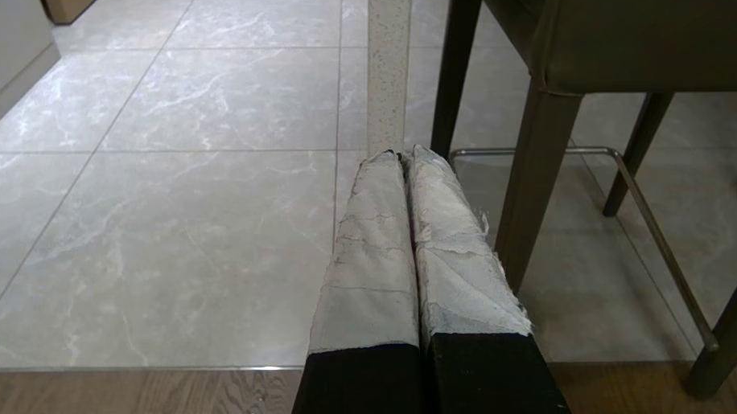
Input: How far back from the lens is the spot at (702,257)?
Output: 1.059 m.
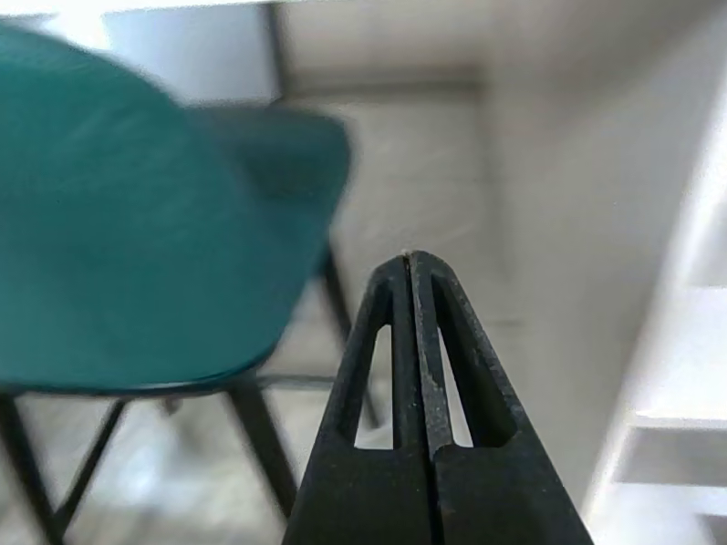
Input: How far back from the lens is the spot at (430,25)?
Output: 2.113 m.
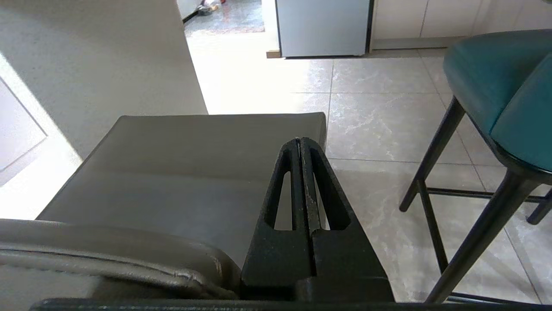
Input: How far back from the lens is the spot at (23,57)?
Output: 0.490 m.
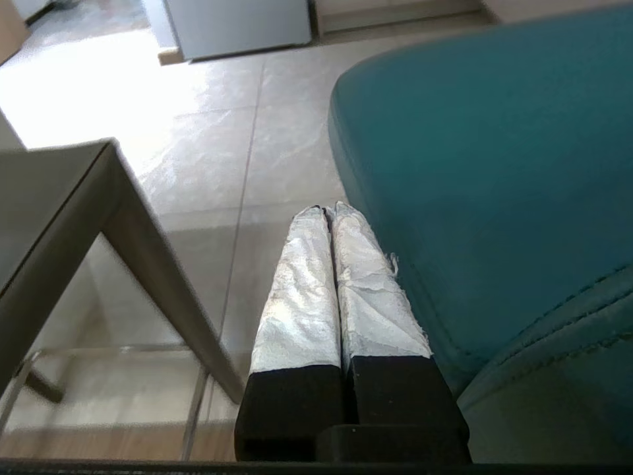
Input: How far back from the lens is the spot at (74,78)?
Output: 2.123 m.
